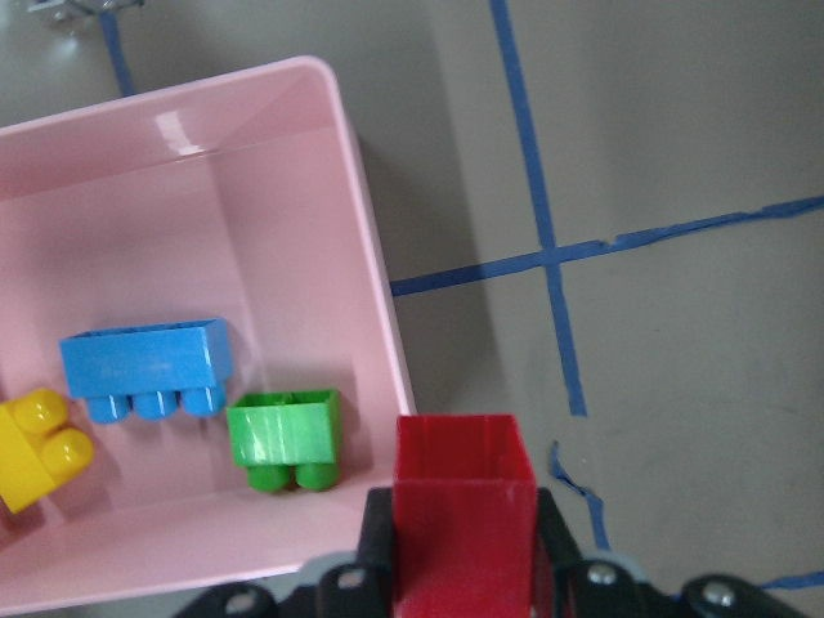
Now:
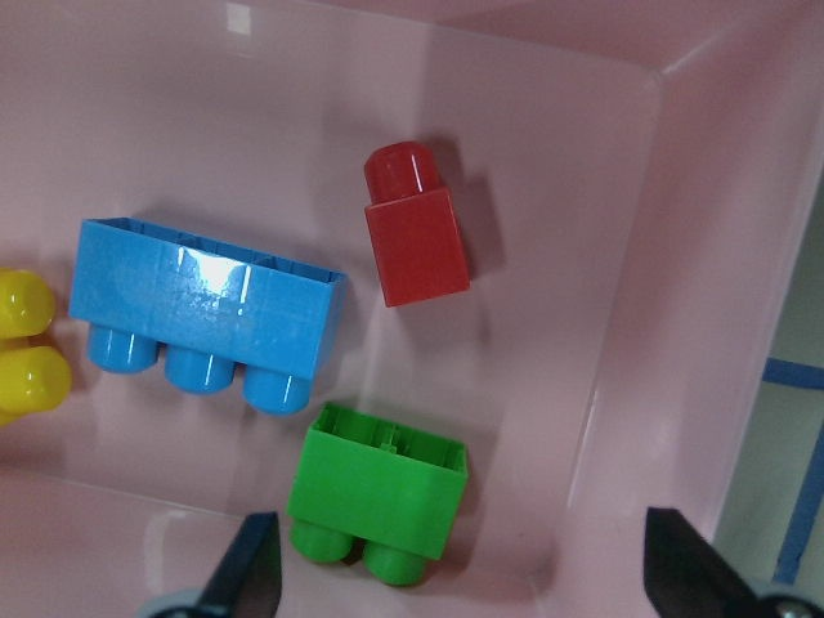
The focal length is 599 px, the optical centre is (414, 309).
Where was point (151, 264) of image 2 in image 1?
[104, 351]
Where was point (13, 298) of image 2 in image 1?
[39, 406]
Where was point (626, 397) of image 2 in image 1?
[395, 319]
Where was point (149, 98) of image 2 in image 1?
[74, 262]
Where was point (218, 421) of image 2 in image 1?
[187, 435]
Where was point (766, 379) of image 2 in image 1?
[497, 275]
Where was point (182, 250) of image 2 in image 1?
[117, 338]
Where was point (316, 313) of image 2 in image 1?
[202, 343]
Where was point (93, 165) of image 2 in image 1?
[57, 313]
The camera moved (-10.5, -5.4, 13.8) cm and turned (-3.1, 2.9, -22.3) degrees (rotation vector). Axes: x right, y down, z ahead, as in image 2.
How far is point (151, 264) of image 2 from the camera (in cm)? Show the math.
Match in image 1: (104, 351)
Lens distortion: small
Without the rotation = (104, 351) rotated by (3.1, -2.9, 22.3) degrees = (78, 190)
Disparity in y = 190 − 264 = -74 px
Pixels from centre = 190 − 309 = -119 px
Depth = (focal length × move down − pixels from centre × move ahead) / disparity = (599 × (-5.4) − (-119) × 13.8) / (-74) = (-3234.6 − (-1642.2)) / (-74) = -1592.4 / (-74) = 21.5 cm
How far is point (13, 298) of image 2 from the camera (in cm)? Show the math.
Match in image 1: (39, 406)
Lens distortion: small
Without the rotation = (39, 406) rotated by (3.1, -2.9, 22.3) degrees = (-7, 216)
Disparity in y = 216 − 298 = -82 px
Pixels from centre = 216 − 309 = -93 px
Depth = (focal length × move down − pixels from centre × move ahead) / disparity = (599 × (-5.4) − (-93) × 13.8) / (-82) = (-3234.6 − (-1283.4)) / (-82) = -1951.2 / (-82) = 23.8 cm
